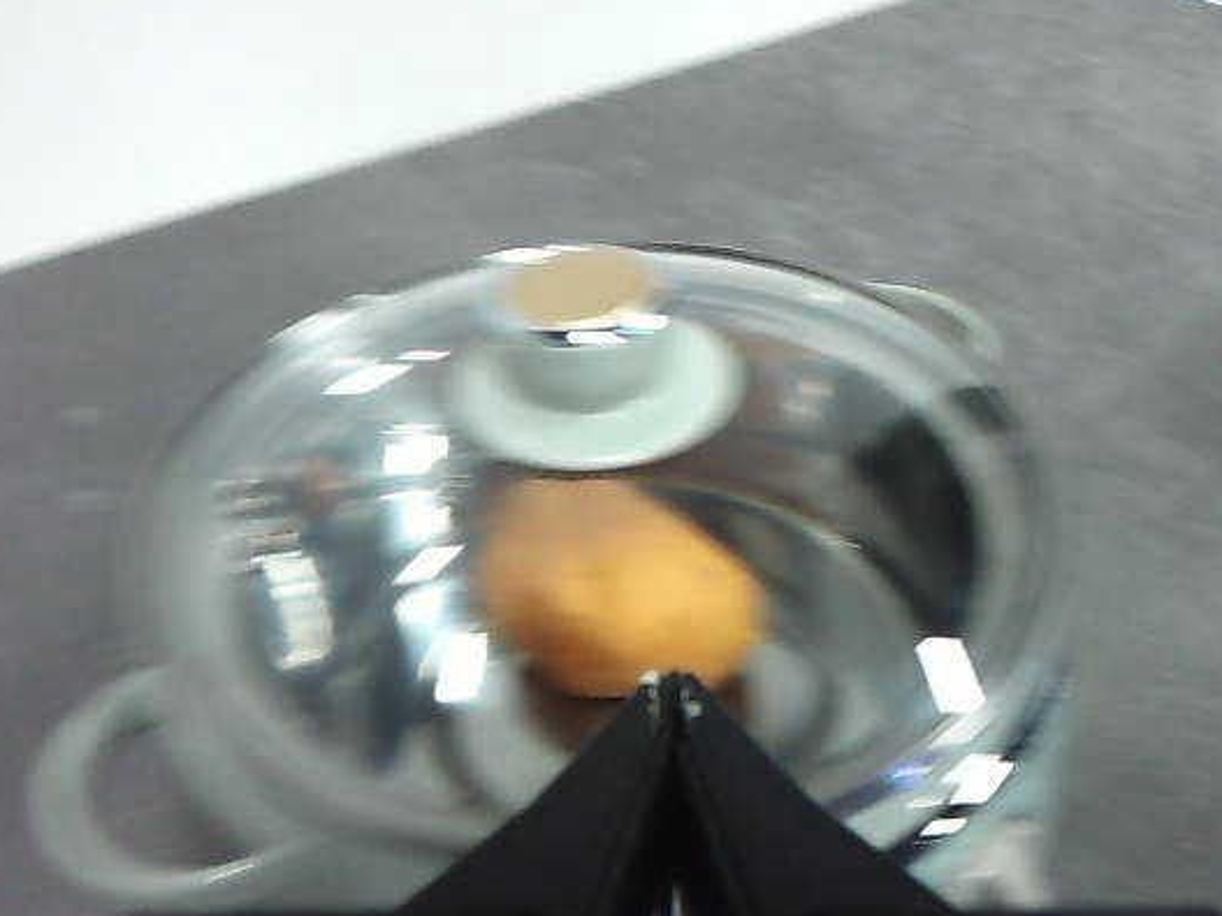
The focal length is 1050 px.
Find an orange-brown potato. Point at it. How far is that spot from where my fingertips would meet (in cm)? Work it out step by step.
Where the fingertips would meet: pixel (671, 710), depth ≈ 13.3 cm
Orange-brown potato: pixel (599, 578), depth ≈ 29.1 cm
Ahead = object depth - fingertip depth = 29.1 - 13.3 = 15.8 cm
Right of the fingertips ≈ -2.0 cm
Down from the fingertips ≈ -0.4 cm
Straight-line distance = √(ahead² + right² + down²) = √(15.8² + (-2.0)² + (-0.4)²) = 15.9 cm
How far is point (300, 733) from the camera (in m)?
0.235
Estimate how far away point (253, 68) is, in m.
0.692
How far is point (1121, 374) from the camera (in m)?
0.528
